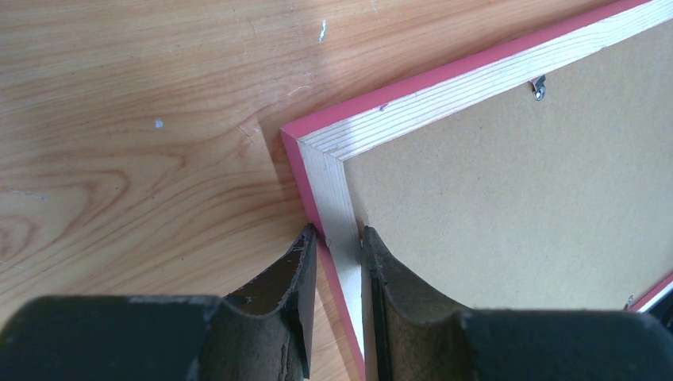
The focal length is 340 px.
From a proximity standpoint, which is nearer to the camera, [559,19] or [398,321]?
[398,321]

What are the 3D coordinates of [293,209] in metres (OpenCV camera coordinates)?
(-0.021, 0.006, 0.144)

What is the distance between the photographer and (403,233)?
0.567 ft

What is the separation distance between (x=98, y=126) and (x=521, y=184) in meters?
0.206

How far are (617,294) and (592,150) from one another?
0.217m

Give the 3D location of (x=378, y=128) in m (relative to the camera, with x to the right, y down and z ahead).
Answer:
(0.014, -0.025, 0.132)

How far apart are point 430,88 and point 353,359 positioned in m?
0.156

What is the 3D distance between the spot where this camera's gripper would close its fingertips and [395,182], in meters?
0.035

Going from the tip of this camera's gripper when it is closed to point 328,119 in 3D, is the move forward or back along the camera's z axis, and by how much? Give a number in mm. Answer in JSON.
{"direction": "back", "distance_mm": 23}

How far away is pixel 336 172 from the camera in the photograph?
0.133 m

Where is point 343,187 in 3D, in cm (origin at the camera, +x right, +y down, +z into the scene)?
(0.0, -0.2, 13.8)

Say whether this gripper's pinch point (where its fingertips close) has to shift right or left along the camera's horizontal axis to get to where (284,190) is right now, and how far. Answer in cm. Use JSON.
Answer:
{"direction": "left", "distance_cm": 2.2}

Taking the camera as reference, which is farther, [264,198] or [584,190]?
[584,190]

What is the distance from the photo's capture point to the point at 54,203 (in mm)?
104

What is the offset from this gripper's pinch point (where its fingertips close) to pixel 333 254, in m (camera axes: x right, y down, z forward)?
(-0.003, 0.009, 0.000)

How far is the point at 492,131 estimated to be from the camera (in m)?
0.174

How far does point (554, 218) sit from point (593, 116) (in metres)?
0.071

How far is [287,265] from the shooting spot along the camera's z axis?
99 mm

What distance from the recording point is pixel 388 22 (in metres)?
0.133

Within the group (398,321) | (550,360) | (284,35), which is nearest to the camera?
(550,360)

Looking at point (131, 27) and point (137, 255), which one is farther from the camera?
point (137, 255)

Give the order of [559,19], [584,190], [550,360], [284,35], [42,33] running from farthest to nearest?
[584,190] > [559,19] > [284,35] > [42,33] > [550,360]

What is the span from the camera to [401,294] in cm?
7.9

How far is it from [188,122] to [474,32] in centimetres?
12.9

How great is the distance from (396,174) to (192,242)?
89mm

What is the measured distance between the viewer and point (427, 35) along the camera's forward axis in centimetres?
14.4

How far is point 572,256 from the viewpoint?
27.1 cm
